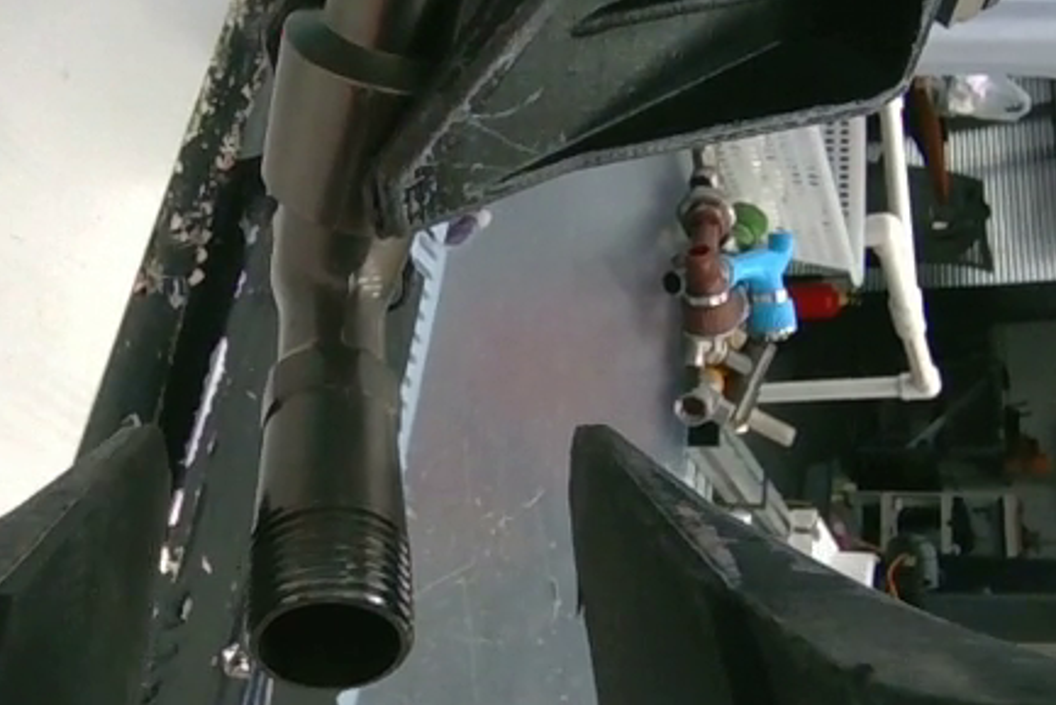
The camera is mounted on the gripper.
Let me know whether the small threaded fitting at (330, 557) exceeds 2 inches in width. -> No.
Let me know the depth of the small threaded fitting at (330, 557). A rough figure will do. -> 5 inches.
